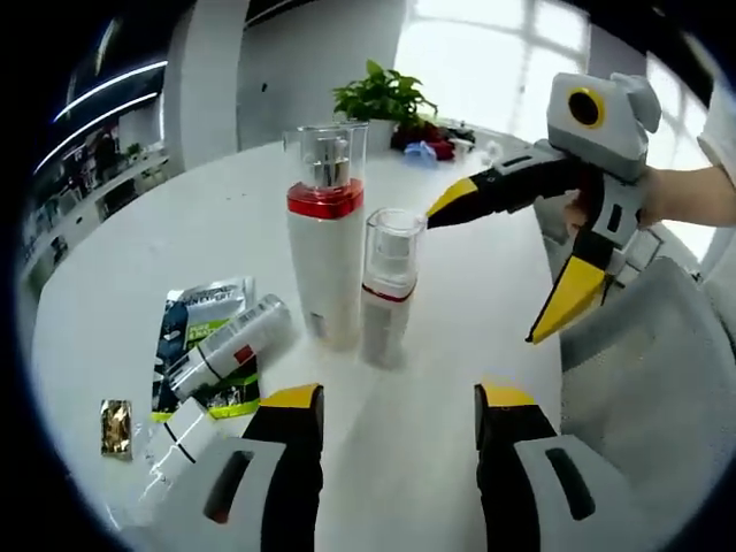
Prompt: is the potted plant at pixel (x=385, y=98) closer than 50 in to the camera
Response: Yes.

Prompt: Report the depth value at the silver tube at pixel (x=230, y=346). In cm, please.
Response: Maybe 14.9 cm.

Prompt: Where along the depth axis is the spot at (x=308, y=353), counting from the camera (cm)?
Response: Depth: 19.0 cm.

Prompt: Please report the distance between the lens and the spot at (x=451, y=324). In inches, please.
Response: Depth: 9.2 in.

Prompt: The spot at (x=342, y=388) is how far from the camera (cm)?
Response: It's 17.2 cm away.

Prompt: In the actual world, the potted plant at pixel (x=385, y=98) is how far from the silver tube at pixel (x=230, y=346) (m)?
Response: My estimate is 0.851 m.

